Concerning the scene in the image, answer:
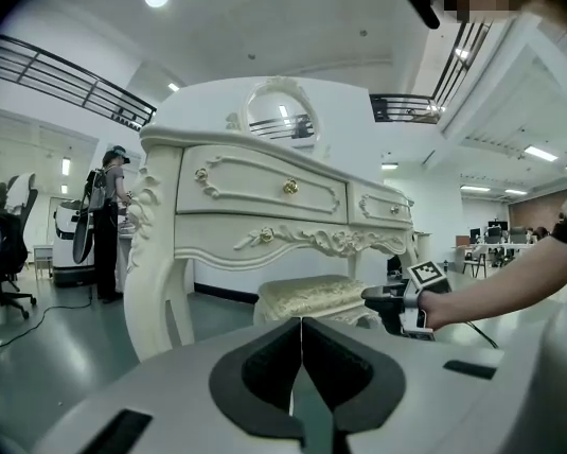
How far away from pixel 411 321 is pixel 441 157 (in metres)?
4.368

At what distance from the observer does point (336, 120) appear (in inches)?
47.84

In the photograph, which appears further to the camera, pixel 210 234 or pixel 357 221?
pixel 357 221

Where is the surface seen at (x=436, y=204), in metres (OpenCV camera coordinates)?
(3.766, -0.665, 2.991)

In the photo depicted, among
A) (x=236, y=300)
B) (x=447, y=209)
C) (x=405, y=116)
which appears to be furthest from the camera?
(x=447, y=209)

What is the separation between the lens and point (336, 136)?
1188 millimetres

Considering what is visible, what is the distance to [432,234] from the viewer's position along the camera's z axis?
2.953m

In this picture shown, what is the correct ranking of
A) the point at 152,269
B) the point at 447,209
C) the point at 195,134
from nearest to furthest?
the point at 152,269 < the point at 195,134 < the point at 447,209

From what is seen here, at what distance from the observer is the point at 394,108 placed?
2564 mm

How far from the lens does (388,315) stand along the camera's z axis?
26.4 cm

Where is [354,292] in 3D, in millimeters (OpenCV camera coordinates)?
(212, 195, 427)

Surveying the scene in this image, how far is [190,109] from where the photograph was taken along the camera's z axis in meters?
1.543

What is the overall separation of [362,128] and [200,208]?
1448 mm

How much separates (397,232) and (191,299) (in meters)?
1.861

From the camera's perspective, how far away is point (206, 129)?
25.7 cm

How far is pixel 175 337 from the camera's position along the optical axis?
0.466m

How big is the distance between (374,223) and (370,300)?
0.831 ft

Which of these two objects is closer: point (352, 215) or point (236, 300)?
point (352, 215)

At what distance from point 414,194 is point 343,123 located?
3.440 meters

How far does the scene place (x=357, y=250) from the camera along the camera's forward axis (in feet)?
1.417

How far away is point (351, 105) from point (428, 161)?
350.0 centimetres

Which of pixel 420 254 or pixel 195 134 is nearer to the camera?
pixel 195 134

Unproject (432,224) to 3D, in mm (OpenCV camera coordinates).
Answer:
(3631, -146, 2980)
